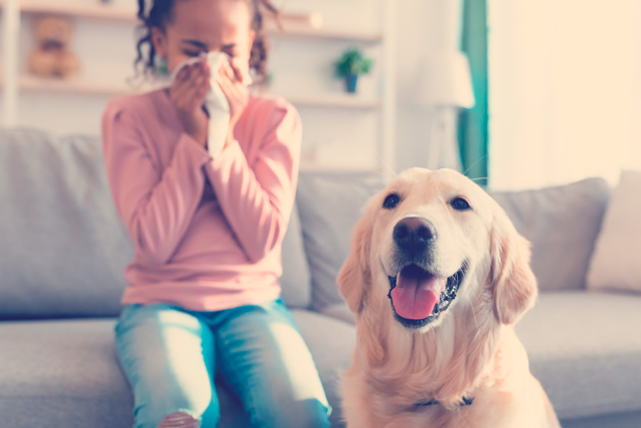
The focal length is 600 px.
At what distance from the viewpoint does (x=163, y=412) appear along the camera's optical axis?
1.04m

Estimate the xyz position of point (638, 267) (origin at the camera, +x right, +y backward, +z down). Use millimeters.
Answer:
(1136, -2139, 191)

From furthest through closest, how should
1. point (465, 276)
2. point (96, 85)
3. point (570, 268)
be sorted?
point (96, 85) → point (570, 268) → point (465, 276)

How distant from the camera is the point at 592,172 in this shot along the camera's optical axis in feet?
12.3

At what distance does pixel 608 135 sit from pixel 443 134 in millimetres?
1474

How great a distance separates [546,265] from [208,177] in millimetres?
1498

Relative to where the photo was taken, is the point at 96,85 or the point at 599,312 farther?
the point at 96,85

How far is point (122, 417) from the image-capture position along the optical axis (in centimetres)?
123

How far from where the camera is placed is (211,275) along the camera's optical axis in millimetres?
1400

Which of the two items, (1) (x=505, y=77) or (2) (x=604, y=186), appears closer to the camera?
(2) (x=604, y=186)

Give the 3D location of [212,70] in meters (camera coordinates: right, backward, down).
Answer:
(-0.25, -1.41, -0.33)

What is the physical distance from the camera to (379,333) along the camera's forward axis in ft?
3.93

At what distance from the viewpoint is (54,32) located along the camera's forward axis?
4161 millimetres

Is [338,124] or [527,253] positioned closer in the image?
[527,253]

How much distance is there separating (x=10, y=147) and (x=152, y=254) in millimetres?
811

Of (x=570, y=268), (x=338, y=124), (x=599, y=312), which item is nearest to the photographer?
(x=599, y=312)

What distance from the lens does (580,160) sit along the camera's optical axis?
384 centimetres

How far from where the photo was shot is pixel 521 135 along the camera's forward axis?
4.42m

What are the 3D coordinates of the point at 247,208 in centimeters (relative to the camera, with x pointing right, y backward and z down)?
(-17, -140, -1)

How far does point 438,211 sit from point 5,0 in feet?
12.9

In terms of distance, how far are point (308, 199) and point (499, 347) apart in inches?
44.2

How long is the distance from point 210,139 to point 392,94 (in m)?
3.66

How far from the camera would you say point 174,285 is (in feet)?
4.46
